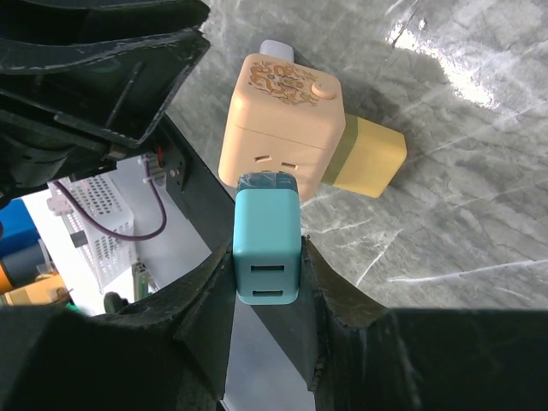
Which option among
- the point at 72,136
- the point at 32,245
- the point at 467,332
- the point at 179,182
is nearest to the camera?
the point at 467,332

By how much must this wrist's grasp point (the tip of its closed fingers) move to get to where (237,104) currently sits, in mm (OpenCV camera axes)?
(-15, -64, 7)

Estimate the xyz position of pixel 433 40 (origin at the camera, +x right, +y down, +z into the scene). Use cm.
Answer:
(8.1, -8.6, 17.6)

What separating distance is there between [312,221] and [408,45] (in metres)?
0.160

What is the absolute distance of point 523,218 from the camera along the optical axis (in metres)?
0.174

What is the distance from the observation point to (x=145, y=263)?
81.5cm

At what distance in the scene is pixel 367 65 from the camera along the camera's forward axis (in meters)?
0.209

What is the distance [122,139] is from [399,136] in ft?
0.565

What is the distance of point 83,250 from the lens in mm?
840

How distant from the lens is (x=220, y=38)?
30.8 centimetres

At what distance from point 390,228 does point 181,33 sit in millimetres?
181

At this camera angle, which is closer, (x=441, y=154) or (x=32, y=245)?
(x=441, y=154)

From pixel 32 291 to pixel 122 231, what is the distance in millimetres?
1765

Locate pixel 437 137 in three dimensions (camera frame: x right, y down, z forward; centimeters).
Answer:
(9.1, -3.8, 19.2)

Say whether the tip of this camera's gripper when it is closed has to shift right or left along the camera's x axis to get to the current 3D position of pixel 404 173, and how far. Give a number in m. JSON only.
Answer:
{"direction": "right", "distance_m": 0.085}

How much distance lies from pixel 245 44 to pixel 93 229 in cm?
52.1

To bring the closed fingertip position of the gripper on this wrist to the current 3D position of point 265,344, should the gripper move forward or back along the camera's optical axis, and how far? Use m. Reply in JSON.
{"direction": "back", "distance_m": 0.102}

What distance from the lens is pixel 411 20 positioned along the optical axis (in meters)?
0.180

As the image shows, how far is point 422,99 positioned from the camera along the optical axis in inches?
7.52

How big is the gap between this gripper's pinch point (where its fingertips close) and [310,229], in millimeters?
161

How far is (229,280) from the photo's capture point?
3.75 inches

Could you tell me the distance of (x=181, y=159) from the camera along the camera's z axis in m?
0.437

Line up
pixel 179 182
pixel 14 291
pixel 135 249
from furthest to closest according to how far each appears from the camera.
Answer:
1. pixel 14 291
2. pixel 135 249
3. pixel 179 182

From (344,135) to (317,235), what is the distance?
13.4cm

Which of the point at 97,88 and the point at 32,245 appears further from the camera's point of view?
the point at 32,245

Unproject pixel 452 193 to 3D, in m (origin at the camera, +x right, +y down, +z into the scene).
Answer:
(0.102, -0.006, 0.198)

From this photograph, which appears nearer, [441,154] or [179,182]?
[441,154]
